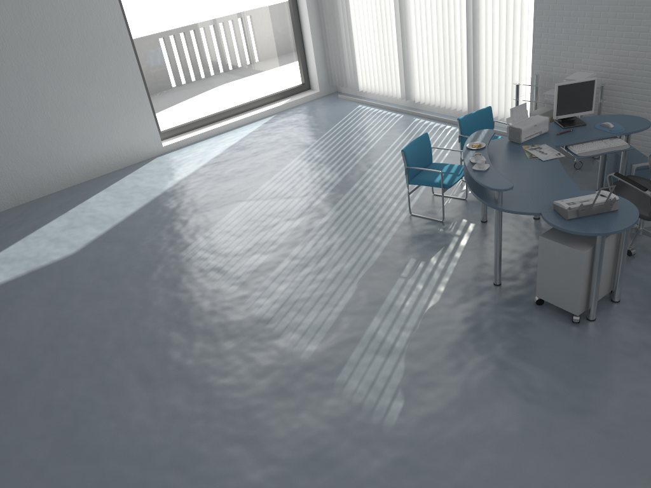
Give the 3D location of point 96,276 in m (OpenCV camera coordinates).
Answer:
(-2.29, 0.33, 5.64)

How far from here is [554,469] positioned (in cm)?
309

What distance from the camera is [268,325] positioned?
456 centimetres

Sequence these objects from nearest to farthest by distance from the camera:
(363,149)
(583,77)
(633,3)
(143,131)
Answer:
(633,3) < (583,77) < (363,149) < (143,131)

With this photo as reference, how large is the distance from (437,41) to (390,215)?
309 cm

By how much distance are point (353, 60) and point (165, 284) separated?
5516 millimetres

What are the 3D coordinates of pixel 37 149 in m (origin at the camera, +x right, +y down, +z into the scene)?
(-3.84, -1.27, 7.52)

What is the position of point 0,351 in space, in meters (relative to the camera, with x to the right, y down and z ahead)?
(-2.76, 0.91, 4.79)

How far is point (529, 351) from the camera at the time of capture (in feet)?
12.8

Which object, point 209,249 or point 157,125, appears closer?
point 209,249

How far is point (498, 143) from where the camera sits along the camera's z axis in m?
5.15

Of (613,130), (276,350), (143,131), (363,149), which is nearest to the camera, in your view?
(276,350)

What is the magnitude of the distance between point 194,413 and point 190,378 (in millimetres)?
366

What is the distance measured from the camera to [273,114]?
31.2ft

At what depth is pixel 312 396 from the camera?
3.82 m

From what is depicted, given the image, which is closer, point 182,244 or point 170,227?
point 182,244

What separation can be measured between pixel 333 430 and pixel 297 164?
4.48 metres

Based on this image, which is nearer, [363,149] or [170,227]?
[170,227]

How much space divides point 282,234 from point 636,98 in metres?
3.88

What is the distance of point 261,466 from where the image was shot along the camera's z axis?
3387 millimetres

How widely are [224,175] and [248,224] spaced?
1590 mm

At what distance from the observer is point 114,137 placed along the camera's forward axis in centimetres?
808

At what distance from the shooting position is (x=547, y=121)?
16.8ft
